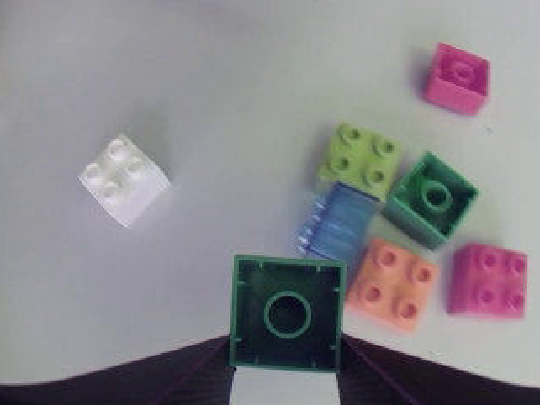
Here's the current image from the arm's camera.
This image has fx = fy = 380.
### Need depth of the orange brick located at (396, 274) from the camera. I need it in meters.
0.150 meters.

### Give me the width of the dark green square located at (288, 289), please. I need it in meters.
0.030 meters.

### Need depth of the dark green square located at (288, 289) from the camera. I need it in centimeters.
10.8 centimeters.

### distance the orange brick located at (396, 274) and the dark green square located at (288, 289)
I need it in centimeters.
6.0 centimeters.

